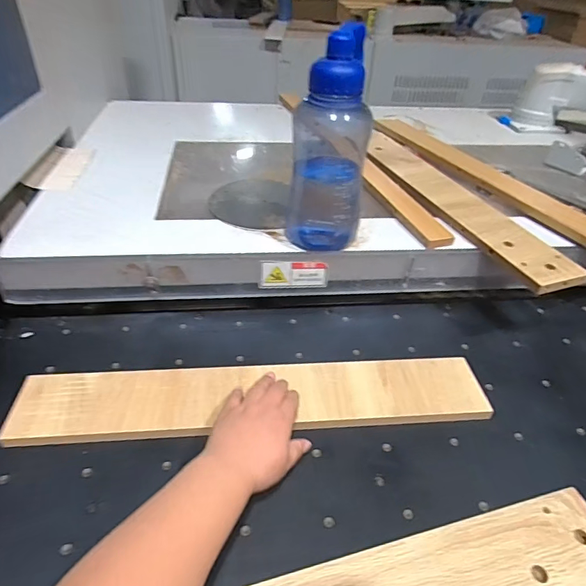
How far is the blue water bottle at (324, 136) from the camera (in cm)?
55.4
